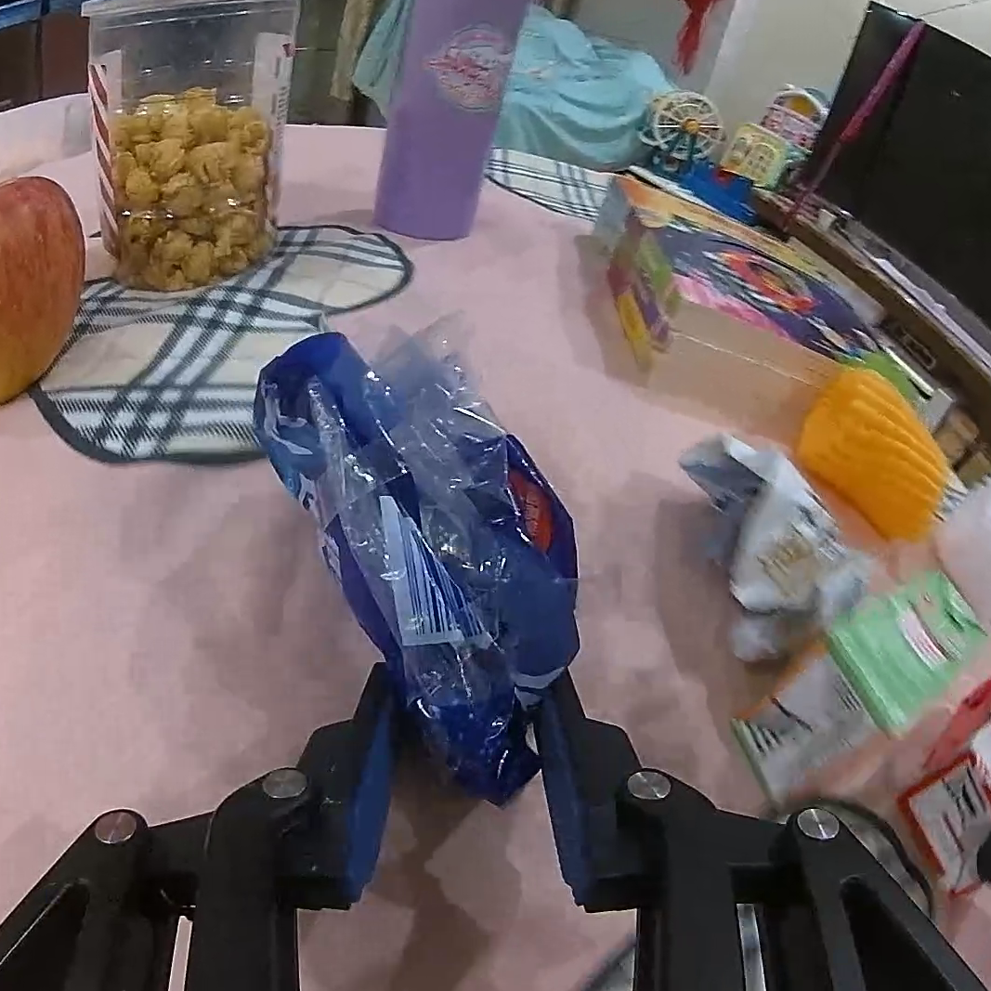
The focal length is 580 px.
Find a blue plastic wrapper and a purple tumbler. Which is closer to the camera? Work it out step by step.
Blue plastic wrapper: pixel (447, 541), depth ≈ 9.8 cm
Purple tumbler: pixel (468, 42), depth ≈ 21.0 cm
Depths: 9.8 < 21.0
Closer: blue plastic wrapper
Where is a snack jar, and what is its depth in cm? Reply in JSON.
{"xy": [204, 113], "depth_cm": 17.9}
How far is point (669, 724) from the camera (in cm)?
13.9
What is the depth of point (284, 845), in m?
0.068
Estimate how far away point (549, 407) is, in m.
0.216
